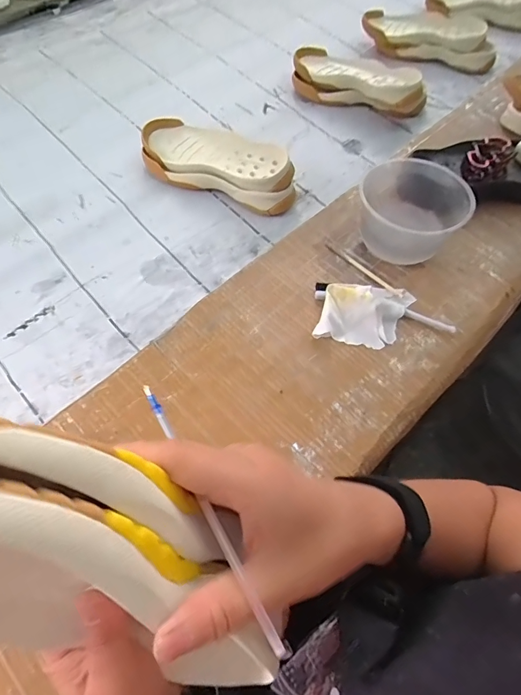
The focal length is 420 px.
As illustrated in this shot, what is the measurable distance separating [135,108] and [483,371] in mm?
1131

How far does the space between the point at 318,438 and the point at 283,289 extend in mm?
195

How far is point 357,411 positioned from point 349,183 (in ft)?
1.343

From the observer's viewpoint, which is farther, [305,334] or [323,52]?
[323,52]

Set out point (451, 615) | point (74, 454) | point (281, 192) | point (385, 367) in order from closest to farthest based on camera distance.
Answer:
point (74, 454) → point (451, 615) → point (385, 367) → point (281, 192)

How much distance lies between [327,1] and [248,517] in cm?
133.9

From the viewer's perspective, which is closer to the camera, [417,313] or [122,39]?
[417,313]

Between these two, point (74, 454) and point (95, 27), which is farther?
point (95, 27)

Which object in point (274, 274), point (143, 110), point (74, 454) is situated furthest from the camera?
point (143, 110)

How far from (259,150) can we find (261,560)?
0.619 metres

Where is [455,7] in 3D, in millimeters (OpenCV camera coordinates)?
(480, -837, 1032)

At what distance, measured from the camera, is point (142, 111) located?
31.29 inches

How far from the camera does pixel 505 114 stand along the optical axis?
718 millimetres

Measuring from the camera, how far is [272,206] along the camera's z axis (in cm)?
63.7

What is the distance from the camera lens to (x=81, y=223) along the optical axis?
2.041ft

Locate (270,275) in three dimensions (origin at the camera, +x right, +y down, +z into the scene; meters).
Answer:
(0.013, -0.093, 0.538)

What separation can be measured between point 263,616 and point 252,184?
1.935ft

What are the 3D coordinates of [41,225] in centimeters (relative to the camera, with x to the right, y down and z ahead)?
(-32.1, -17.9, 61.4)

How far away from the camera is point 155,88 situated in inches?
32.60

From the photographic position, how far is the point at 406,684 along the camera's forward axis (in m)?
0.210

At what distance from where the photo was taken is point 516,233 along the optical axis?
0.603 m

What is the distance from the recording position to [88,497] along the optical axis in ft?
0.466

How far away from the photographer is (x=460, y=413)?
3.497ft
